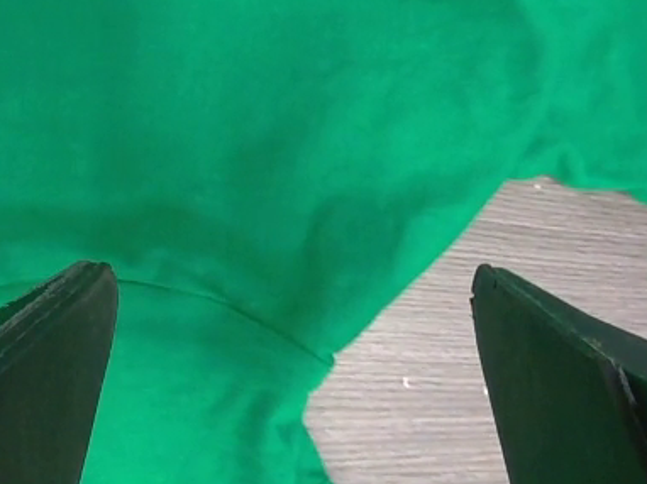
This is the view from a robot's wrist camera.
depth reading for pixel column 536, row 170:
23.9 centimetres
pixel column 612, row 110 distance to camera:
24.4 centimetres
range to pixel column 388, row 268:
21.6 centimetres
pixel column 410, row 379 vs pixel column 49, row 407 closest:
pixel column 49, row 407
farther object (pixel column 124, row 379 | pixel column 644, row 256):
pixel column 644, row 256
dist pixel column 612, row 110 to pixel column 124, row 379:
19.3 centimetres
